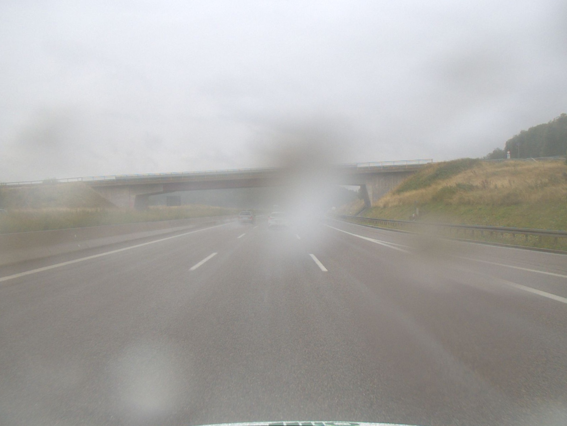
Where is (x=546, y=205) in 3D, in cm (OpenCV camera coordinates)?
(1620, -42, 3521)

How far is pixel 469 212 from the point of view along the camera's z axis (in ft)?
150

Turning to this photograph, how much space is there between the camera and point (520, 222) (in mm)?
35488

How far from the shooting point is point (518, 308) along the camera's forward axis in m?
9.33

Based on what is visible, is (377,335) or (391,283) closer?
(377,335)

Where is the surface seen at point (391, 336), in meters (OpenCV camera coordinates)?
(1.34, 1.45, 7.08)

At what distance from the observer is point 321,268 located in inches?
627

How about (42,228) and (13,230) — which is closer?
(13,230)

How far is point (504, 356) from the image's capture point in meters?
6.19

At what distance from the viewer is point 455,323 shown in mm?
8047

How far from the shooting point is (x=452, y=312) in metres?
8.82

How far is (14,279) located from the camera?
1278cm

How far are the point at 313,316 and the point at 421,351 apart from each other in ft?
7.73

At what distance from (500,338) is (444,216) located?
44.3m

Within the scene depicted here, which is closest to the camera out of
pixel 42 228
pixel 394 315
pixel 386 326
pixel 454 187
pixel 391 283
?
pixel 386 326

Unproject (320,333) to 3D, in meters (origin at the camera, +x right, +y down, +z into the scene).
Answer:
(0.47, 1.45, 7.27)

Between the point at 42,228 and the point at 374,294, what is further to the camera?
the point at 42,228

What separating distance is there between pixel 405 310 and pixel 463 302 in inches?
56.7

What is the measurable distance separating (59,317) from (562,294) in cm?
908

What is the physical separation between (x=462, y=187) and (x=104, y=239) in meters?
42.6

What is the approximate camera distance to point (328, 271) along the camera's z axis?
15.1 meters

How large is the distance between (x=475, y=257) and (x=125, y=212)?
18490 millimetres

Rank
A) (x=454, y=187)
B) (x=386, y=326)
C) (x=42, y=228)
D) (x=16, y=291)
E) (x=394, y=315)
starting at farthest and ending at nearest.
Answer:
(x=454, y=187), (x=42, y=228), (x=16, y=291), (x=394, y=315), (x=386, y=326)
